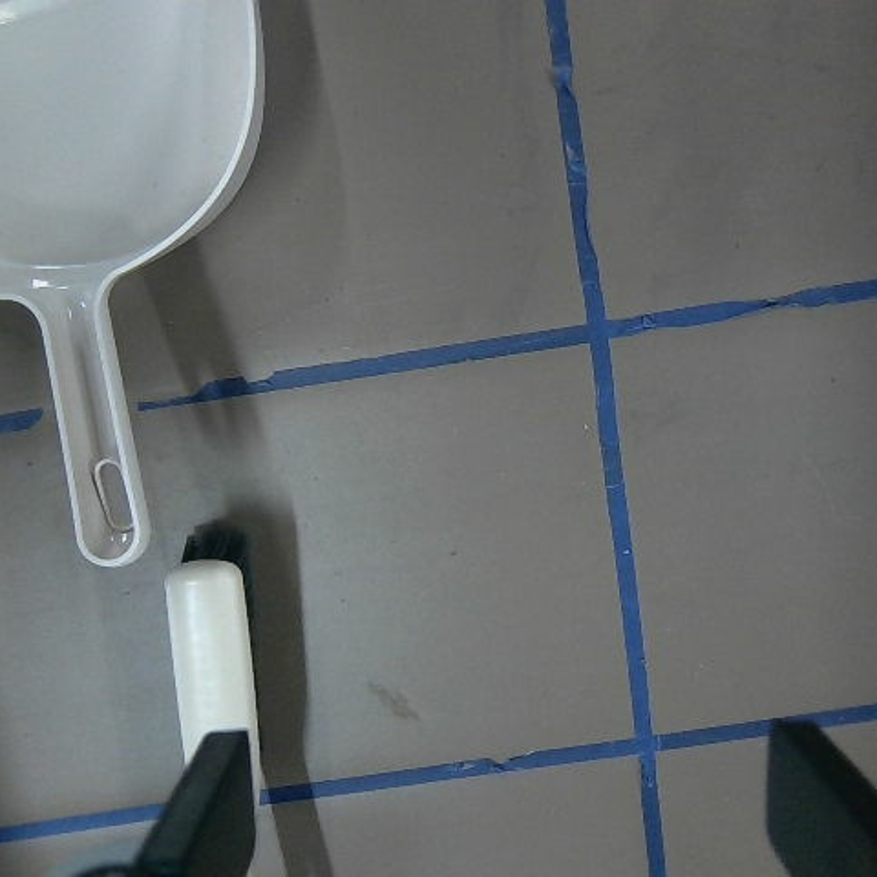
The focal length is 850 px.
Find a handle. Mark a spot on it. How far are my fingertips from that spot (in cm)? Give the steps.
Where the fingertips would meet: pixel (502, 744), depth ≈ 16.0 cm
Handle: pixel (110, 512), depth ≈ 38.7 cm
Ahead = object depth − fingertip depth = 38.7 − 16.0 = 22.7 cm
Right of the fingertips ≈ -16.2 cm
Down from the fingertips ≈ -2.4 cm
Distance = √(ahead² + right² + down²) = √(22.7² + (-16.2)² + (-2.4)²) = 28.0 cm
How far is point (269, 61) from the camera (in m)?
0.430
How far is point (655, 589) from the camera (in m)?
0.475
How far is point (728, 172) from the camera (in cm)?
43.7
